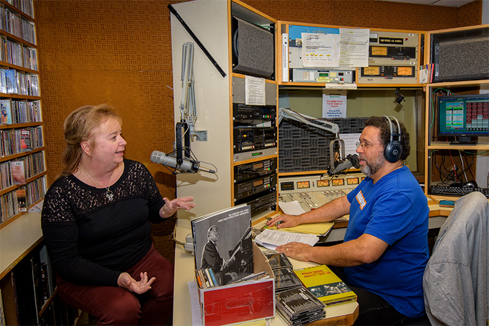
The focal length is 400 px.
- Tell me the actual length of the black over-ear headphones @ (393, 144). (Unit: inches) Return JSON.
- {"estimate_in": 7.4}
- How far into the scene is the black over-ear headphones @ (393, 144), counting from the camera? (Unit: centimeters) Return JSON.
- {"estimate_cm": 164.8}
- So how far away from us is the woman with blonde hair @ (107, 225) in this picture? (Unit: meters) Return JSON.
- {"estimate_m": 1.645}
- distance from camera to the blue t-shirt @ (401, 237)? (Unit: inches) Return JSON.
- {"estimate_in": 61.4}
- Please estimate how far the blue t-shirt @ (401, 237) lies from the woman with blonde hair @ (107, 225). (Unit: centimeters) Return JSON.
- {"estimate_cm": 117.4}
